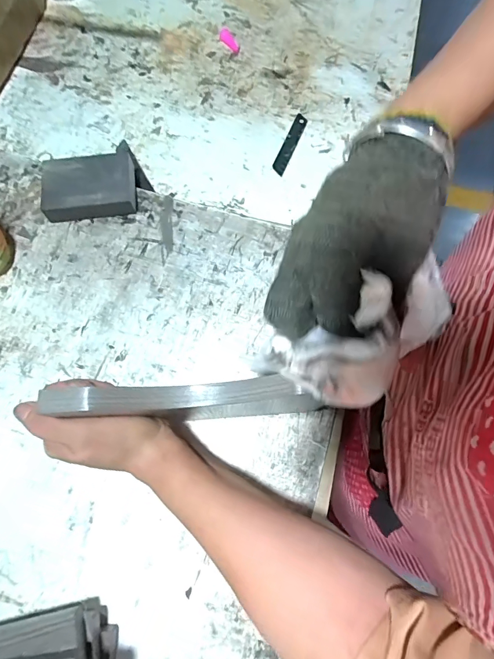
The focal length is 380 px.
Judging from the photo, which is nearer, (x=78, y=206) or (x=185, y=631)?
(x=185, y=631)

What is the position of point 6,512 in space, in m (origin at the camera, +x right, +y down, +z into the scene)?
(-0.223, 0.169, 0.349)

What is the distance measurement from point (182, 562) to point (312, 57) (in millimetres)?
660

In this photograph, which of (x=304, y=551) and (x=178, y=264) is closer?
(x=304, y=551)

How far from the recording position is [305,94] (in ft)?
1.724

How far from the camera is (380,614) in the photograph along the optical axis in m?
0.214

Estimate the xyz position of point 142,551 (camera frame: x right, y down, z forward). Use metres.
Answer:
(-0.094, 0.200, 0.340)

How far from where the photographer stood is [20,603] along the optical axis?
326mm

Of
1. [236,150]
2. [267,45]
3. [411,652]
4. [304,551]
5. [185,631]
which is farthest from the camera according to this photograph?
[267,45]

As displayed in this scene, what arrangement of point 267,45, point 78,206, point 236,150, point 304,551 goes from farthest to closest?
1. point 267,45
2. point 236,150
3. point 78,206
4. point 304,551

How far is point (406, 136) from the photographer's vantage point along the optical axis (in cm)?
20.6

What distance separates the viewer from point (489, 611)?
151 millimetres

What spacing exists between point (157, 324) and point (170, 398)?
163 millimetres

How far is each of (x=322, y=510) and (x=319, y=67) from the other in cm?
57.8

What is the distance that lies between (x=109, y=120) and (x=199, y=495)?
19.51 inches

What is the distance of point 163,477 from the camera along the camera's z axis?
27.2 centimetres

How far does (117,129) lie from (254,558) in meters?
0.525

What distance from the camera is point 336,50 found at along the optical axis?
1.821 ft

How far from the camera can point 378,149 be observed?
0.206 m

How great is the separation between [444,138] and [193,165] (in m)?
0.348

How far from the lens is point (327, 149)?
0.495 m

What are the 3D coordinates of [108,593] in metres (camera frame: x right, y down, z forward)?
(-0.121, 0.230, 0.330)

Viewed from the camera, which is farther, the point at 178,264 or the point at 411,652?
the point at 178,264
